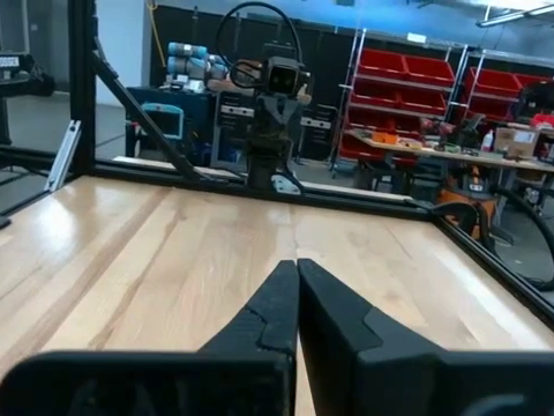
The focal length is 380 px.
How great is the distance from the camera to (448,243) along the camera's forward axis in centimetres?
68.4

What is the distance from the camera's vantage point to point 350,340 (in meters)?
0.06

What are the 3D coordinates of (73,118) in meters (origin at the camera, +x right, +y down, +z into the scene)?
(-0.386, -0.169, 0.683)

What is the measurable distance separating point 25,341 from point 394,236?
0.56 metres

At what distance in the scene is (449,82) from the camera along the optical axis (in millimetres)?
3929

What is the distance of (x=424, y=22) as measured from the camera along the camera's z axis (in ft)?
14.59

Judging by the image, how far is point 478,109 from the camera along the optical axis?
4.05 m

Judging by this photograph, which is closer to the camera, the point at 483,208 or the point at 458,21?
the point at 483,208

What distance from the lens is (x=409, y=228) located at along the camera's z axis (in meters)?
0.72

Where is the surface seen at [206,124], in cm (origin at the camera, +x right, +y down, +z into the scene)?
(-52.4, -61.3, 271.9)

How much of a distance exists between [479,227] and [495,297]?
2.80 m

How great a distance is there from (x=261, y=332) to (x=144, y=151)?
2958 mm

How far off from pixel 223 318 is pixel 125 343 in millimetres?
98

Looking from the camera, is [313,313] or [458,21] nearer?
[313,313]

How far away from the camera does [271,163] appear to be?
0.74 meters

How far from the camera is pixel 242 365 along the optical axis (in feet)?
0.11

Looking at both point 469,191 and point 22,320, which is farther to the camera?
point 469,191
